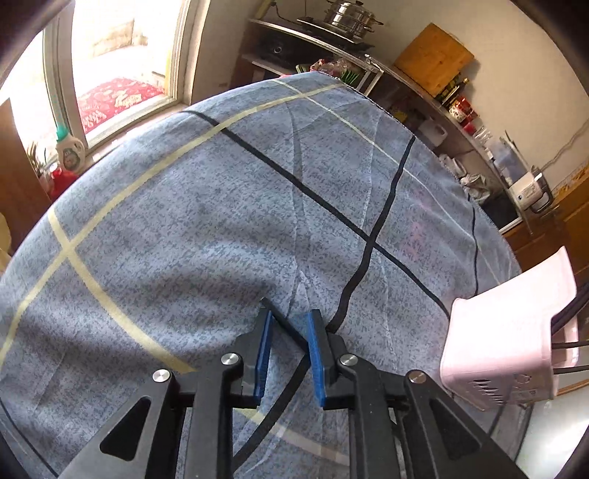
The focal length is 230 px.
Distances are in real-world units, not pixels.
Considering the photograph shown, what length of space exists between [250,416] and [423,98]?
1.12m

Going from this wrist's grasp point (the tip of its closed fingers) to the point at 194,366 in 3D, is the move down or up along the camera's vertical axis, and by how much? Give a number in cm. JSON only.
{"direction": "down", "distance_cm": 2.1}

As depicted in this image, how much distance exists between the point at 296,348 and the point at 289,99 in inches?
10.59

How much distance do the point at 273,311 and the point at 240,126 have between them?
163mm

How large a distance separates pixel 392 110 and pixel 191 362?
4.727 feet

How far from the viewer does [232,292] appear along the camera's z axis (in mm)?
123

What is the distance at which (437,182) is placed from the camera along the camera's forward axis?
281mm

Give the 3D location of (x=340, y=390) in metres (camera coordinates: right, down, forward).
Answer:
(0.016, 0.044, 0.065)

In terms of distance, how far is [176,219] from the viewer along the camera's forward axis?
128mm

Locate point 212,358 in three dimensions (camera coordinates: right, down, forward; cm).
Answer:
(-4.2, 5.2, 10.5)

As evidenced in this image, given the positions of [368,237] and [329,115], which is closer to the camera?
[368,237]

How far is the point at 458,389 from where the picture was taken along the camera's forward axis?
144 millimetres

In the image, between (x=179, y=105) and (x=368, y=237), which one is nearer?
(x=368, y=237)

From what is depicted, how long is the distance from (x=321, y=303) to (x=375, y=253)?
6.5cm

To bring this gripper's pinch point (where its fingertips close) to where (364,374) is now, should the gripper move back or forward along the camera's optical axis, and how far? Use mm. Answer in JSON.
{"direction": "back", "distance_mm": 61}

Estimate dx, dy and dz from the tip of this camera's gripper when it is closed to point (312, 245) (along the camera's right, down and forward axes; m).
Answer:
(0.014, -0.043, 0.022)

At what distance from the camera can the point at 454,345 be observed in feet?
0.52

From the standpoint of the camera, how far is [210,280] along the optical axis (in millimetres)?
121

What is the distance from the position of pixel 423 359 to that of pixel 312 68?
120.4cm

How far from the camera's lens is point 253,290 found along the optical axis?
128 mm

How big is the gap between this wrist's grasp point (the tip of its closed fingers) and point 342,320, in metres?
0.03

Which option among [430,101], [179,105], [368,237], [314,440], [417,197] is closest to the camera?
[314,440]

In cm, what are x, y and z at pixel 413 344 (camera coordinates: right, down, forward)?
(9.6, 6.8, 15.1)

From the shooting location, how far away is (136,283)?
0.10m

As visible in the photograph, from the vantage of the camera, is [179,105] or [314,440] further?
[179,105]

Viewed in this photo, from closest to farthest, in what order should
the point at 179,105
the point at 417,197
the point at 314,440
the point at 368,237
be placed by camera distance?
the point at 314,440, the point at 368,237, the point at 417,197, the point at 179,105

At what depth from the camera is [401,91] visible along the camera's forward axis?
0.91m
